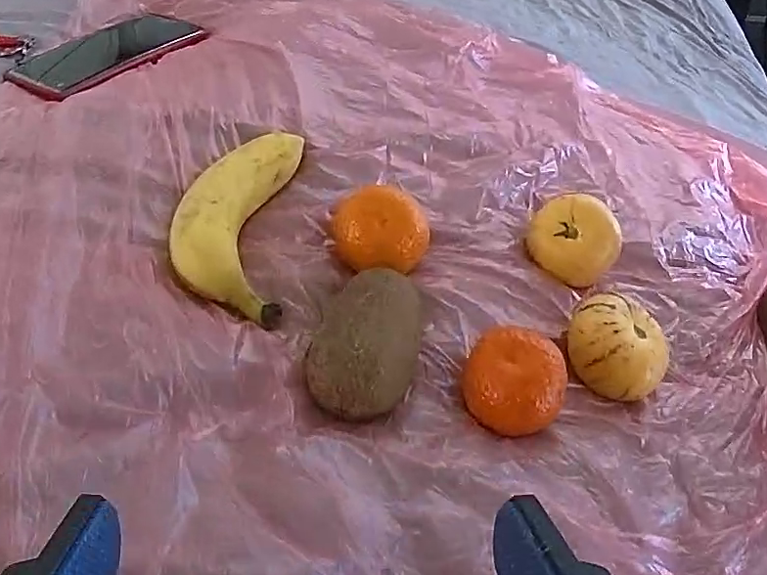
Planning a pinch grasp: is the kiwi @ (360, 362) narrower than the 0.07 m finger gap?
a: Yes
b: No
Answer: a
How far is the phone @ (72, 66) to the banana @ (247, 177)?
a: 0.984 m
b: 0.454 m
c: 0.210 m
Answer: c
